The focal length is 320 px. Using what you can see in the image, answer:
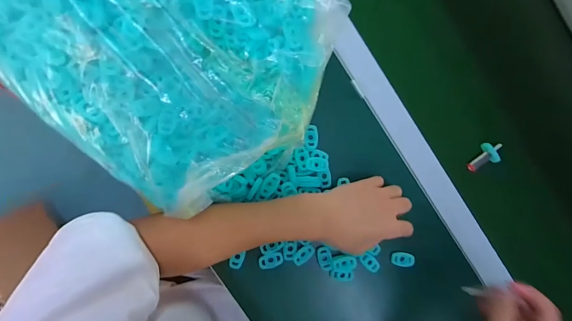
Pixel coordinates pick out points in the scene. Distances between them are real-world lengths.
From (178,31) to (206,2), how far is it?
0.041 meters

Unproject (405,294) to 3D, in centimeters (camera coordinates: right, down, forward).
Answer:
(18.5, 20.9, 50.3)

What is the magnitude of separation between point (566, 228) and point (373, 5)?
0.619 metres

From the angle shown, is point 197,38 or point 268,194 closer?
point 197,38

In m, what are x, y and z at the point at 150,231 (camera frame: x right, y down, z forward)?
(-0.152, 0.080, 0.362)

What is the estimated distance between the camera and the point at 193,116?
371mm

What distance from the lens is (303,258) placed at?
0.432 meters

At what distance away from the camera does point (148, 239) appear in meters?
0.360

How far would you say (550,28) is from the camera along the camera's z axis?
1.719 feet

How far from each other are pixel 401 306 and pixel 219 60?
451 millimetres

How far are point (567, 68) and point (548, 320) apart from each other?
424 millimetres

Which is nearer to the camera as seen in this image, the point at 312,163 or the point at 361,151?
the point at 312,163

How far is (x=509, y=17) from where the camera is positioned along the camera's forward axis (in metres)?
0.578

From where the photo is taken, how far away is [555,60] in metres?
0.540

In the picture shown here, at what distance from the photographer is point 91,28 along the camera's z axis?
299 millimetres

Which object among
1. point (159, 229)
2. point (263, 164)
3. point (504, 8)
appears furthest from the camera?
point (504, 8)

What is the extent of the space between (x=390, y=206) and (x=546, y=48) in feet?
1.380

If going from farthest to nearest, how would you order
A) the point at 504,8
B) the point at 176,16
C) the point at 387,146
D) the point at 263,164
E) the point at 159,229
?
the point at 504,8 → the point at 387,146 → the point at 263,164 → the point at 159,229 → the point at 176,16

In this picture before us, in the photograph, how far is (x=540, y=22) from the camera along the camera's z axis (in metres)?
0.531

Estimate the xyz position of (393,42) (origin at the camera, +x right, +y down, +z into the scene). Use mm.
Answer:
(260, -284, 781)

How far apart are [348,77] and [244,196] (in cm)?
21.4

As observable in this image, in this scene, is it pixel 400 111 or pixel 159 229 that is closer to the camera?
pixel 159 229

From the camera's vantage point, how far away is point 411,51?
2.437ft
